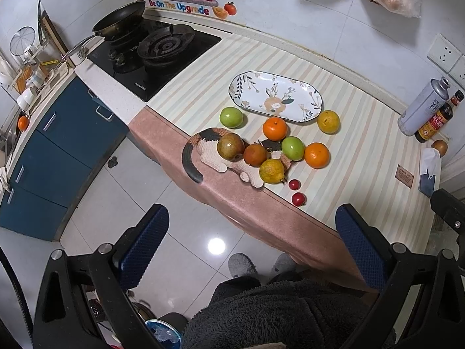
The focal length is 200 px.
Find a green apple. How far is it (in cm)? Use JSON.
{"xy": [293, 147], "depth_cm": 47.8}
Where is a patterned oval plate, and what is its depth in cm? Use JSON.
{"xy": [267, 93], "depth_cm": 60.1}
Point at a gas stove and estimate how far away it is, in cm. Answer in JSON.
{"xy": [167, 47], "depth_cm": 70.8}
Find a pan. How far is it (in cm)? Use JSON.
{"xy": [130, 16], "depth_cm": 67.7}
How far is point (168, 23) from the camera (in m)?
0.852
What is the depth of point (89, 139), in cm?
107.4
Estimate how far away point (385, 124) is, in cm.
56.5
